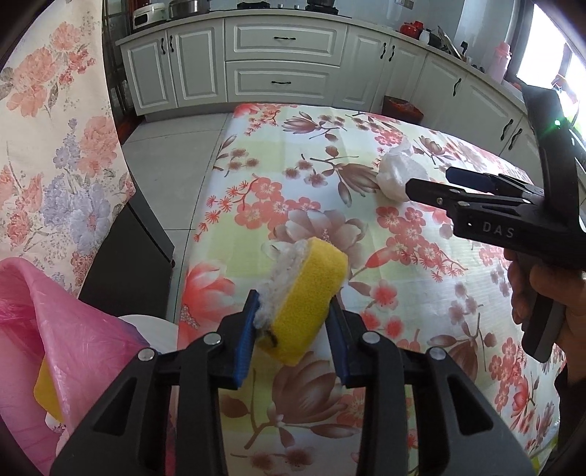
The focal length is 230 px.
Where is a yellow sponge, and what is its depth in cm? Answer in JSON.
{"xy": [310, 271], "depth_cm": 10.3}
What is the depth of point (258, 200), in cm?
19.9
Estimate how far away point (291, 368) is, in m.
0.131
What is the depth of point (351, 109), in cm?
138.7
